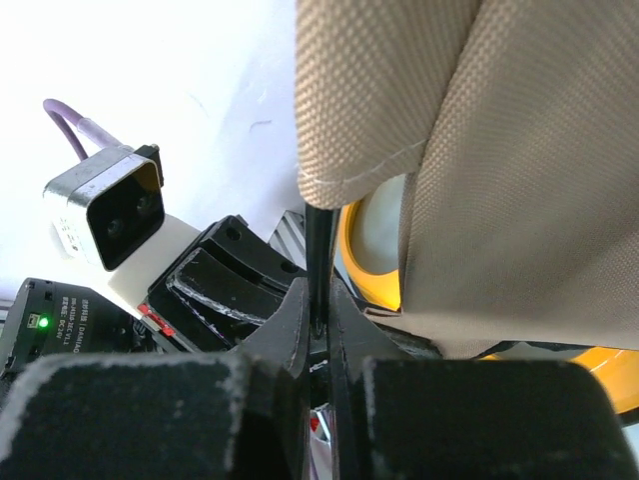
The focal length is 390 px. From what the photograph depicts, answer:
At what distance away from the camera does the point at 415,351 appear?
0.17m

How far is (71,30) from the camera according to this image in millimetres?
440

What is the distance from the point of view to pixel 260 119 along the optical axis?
0.59 metres

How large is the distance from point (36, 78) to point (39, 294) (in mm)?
380

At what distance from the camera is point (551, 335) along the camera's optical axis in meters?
0.14

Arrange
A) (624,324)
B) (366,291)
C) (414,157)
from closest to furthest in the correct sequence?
1. (414,157)
2. (624,324)
3. (366,291)

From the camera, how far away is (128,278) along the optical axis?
179 millimetres

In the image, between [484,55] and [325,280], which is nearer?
[484,55]

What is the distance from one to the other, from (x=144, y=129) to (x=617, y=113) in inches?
22.12

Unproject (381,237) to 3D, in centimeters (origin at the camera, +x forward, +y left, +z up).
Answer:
(47.9, -7.1, 0.6)

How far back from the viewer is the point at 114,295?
17.6 cm

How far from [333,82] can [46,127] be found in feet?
1.86

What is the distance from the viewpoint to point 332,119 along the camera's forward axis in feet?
0.22

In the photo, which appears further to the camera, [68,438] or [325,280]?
[325,280]

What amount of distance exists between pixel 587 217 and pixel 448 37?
0.07 metres

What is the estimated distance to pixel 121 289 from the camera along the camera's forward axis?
0.17 m

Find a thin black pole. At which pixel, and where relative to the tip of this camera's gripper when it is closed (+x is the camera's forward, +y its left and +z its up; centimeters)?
(316,256), offset (-6.0, 0.1, 1.4)

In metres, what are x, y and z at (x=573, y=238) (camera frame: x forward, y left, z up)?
(0.116, -0.075, 0.001)
